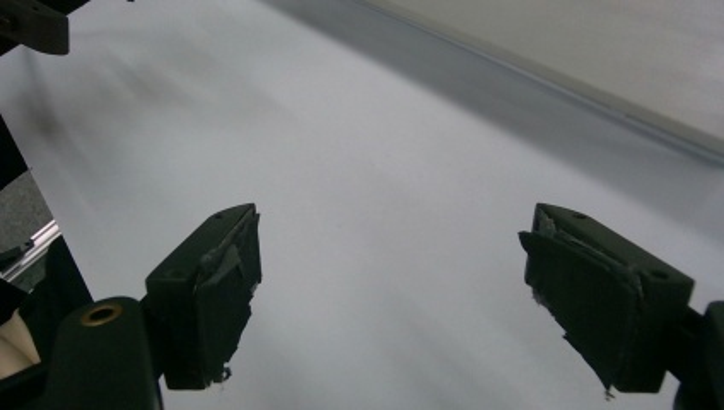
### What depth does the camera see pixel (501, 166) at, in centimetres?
About 21.8 centimetres

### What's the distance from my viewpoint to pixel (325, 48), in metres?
About 0.302 metres

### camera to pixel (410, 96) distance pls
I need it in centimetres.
About 25.9 centimetres

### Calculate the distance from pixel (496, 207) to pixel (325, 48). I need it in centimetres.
About 19.1 centimetres

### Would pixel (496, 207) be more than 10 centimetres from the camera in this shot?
Yes

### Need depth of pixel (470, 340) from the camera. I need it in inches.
About 7.1 inches

